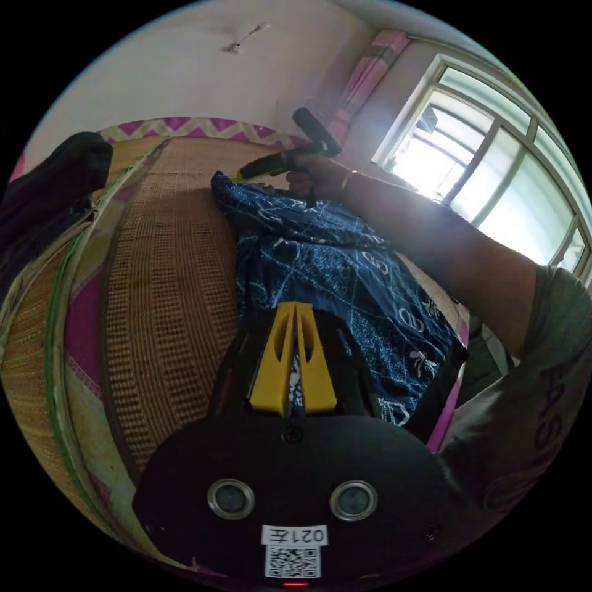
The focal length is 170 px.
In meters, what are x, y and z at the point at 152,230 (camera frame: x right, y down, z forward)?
(-0.230, -0.111, 0.201)

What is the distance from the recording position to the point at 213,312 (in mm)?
180

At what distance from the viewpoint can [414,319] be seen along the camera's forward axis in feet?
1.04

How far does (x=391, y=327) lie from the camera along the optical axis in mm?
271

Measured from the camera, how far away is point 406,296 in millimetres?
350

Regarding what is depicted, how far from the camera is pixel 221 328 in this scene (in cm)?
17.5

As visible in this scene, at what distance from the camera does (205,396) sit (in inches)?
5.15

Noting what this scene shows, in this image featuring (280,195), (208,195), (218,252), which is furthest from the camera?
(280,195)

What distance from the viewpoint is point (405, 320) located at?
0.979 feet

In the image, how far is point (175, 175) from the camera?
0.33 m

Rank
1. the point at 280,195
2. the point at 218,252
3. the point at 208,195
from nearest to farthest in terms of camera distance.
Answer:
the point at 218,252 → the point at 208,195 → the point at 280,195

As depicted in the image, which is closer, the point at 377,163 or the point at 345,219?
the point at 345,219

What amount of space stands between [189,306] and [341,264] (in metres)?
0.25

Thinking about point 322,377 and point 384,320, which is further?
point 384,320

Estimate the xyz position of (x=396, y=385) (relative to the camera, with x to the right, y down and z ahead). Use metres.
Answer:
(0.142, 0.120, 0.210)

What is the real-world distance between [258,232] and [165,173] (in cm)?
40.6

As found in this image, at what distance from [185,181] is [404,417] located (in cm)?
64.6

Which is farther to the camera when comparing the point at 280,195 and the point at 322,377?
the point at 280,195

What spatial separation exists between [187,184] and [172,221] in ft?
0.61

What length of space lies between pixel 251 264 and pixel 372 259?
276mm

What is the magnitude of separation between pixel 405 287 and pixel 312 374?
1.303ft

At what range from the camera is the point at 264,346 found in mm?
86

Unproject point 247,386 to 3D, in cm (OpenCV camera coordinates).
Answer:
(-2.2, 3.6, 6.7)
